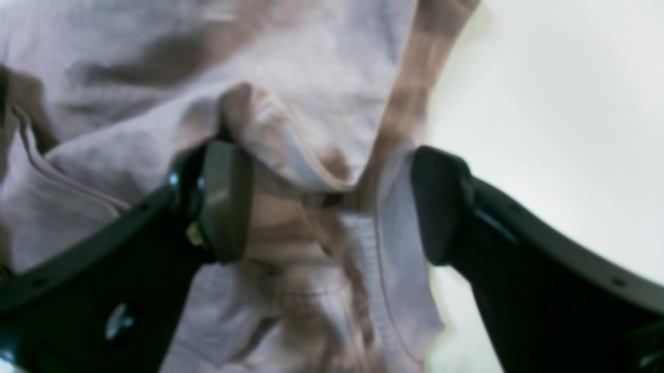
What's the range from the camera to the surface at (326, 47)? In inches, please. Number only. 3.6
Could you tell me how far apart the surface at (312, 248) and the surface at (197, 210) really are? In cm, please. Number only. 4.3
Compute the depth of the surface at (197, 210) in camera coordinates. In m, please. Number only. 0.074
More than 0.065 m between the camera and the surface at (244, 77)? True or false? True.
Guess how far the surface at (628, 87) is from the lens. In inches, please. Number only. 4.0
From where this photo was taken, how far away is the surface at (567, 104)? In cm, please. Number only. 10.3
